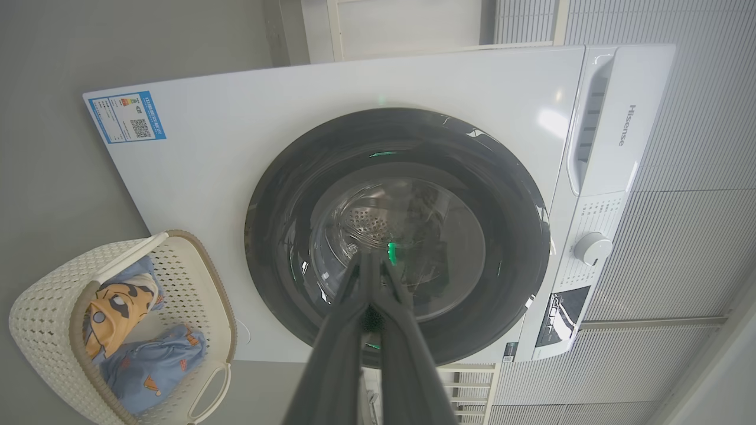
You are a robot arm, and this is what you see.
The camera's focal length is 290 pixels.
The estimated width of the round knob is 0.052 m.
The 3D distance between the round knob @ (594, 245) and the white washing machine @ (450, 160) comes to 0.285 m.
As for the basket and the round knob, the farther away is the basket.
